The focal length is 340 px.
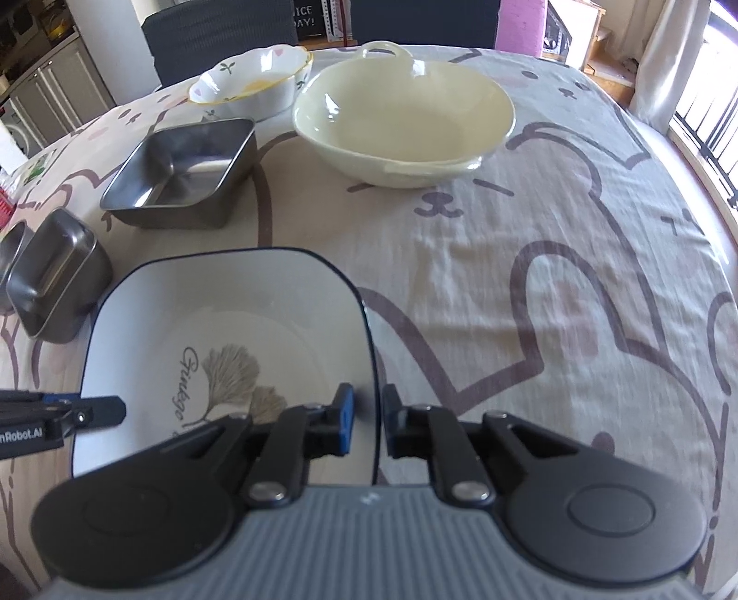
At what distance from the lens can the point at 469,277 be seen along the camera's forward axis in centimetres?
22.0

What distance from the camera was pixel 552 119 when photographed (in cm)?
29.9

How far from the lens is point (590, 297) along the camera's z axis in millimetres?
209

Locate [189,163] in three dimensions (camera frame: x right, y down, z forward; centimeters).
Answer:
(-17.8, -14.9, 28.5)

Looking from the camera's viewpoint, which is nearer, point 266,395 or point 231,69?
point 266,395

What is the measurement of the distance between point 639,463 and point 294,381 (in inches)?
9.06

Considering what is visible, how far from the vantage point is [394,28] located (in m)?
0.665

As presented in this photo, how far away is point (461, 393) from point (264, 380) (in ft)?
0.375

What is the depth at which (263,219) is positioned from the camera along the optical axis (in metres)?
0.252

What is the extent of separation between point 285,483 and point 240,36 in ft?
3.115

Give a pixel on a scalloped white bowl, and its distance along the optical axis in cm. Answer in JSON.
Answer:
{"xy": [254, 83], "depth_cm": 35.4}

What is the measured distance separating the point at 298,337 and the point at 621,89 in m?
2.712

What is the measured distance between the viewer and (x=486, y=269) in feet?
0.729

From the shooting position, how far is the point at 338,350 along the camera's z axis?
16.3 centimetres

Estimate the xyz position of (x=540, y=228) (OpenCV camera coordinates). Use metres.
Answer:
(0.132, -0.065, 0.235)

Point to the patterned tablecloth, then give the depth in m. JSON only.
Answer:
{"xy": [531, 277], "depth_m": 0.218}

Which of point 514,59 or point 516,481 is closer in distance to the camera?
point 516,481

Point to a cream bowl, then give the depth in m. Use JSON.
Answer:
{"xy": [406, 120], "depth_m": 0.286}

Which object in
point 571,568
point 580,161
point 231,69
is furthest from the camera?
point 231,69

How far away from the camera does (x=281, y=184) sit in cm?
26.7
